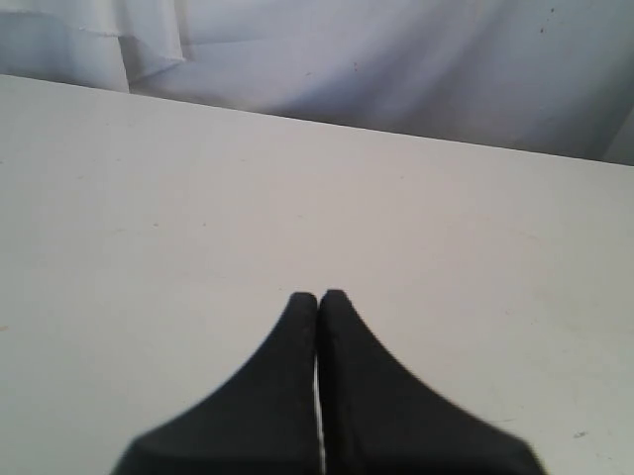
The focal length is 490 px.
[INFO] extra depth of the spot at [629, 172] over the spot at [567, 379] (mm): 303
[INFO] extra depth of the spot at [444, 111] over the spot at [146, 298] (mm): 398
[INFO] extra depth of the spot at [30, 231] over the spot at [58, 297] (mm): 58
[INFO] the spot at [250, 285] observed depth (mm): 389
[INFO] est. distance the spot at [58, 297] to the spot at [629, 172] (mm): 677
